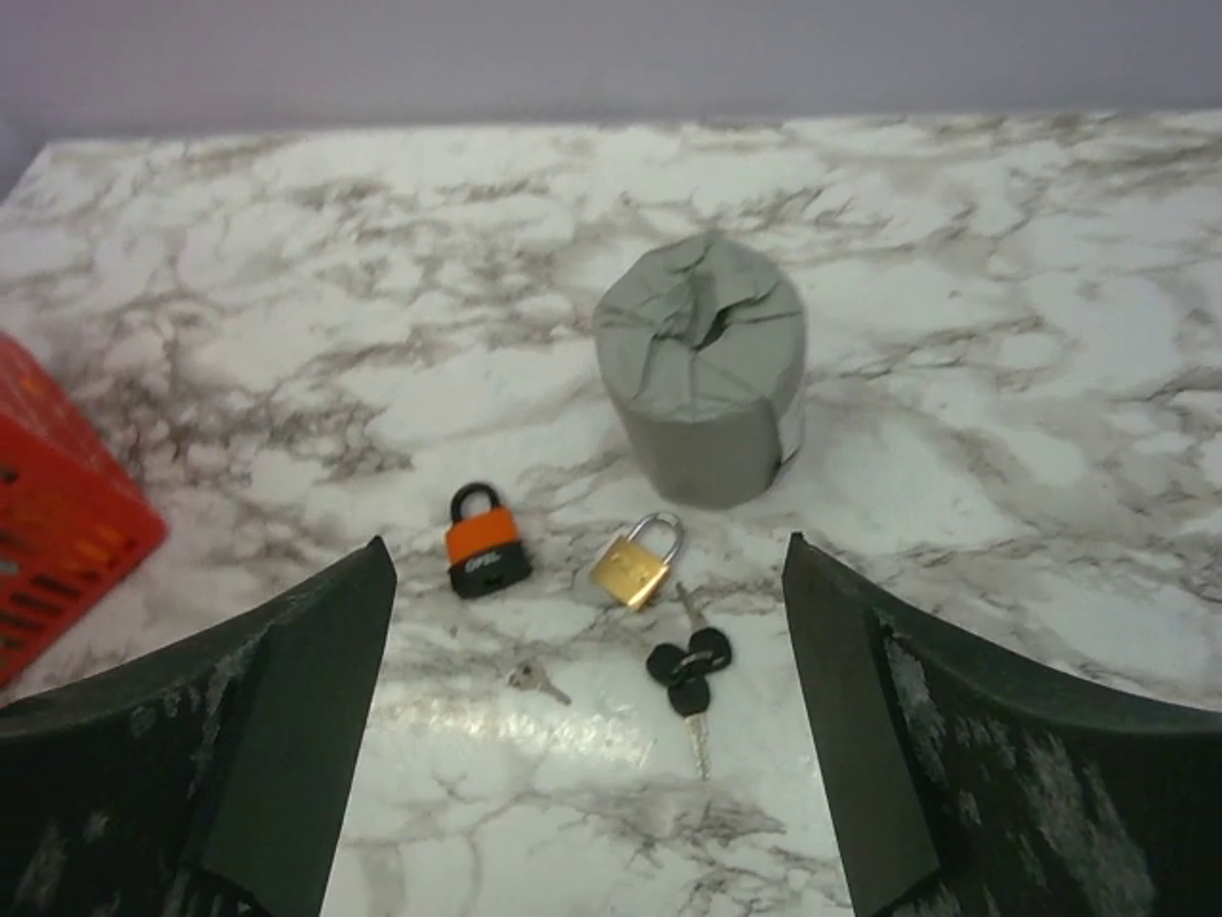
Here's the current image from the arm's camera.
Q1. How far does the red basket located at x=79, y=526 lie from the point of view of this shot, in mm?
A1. roughly 444 mm

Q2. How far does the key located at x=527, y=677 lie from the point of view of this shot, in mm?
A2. roughly 416 mm

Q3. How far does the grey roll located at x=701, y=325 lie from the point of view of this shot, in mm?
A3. roughly 363 mm

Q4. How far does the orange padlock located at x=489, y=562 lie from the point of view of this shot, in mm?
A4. roughly 426 mm

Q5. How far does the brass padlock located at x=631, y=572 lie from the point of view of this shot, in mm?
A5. roughly 421 mm

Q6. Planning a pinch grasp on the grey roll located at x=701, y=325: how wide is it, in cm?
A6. roughly 9.6 cm

